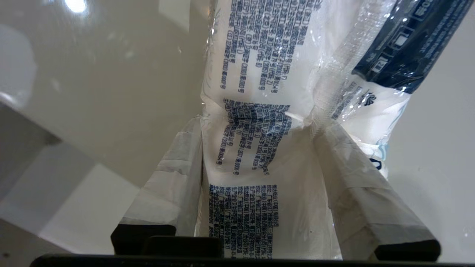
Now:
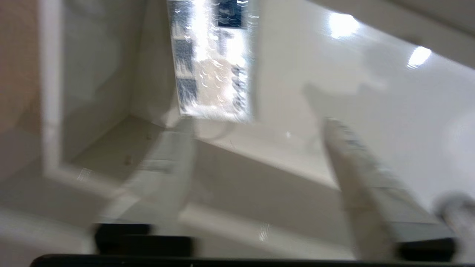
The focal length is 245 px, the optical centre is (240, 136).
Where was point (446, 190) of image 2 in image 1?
out of view
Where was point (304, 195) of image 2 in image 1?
out of view
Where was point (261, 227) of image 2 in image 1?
out of view
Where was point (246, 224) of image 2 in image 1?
out of view
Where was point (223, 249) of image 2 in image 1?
out of view
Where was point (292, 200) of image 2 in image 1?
out of view
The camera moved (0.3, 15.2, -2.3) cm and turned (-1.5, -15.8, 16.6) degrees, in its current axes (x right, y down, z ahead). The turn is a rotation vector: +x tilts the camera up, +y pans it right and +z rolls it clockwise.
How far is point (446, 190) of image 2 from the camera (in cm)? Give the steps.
Same point in image 1: out of view, so can't triangulate
Depth ~ 42.0 cm
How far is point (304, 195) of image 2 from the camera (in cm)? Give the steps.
Same point in image 1: out of view, so can't triangulate
Depth ~ 36.5 cm
